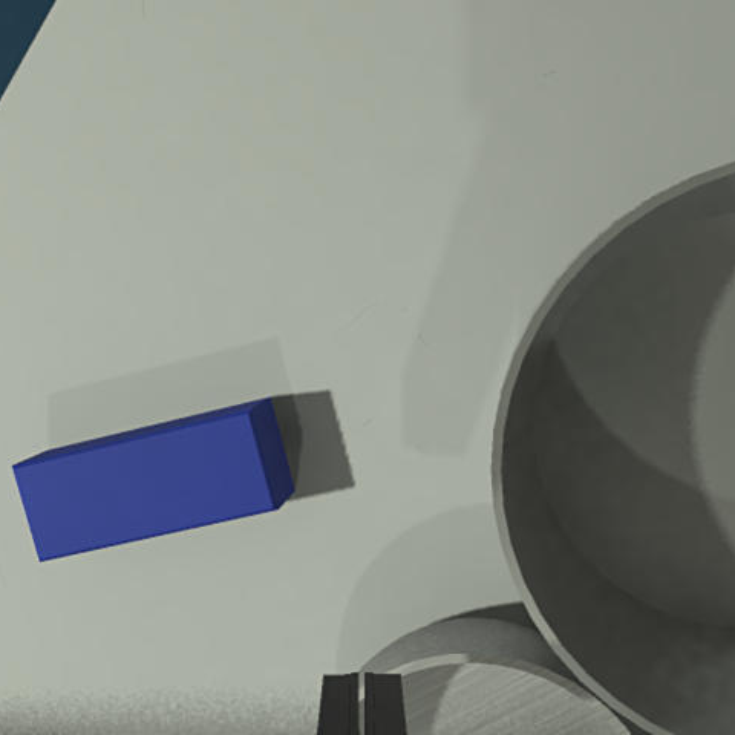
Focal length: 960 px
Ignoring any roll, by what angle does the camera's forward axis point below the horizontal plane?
79°.
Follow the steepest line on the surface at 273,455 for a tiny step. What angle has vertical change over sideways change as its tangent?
90°.
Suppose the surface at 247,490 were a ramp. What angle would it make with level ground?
0°.
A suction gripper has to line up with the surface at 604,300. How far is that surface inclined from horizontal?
0°.
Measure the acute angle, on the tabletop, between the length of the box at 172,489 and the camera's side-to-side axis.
14°.
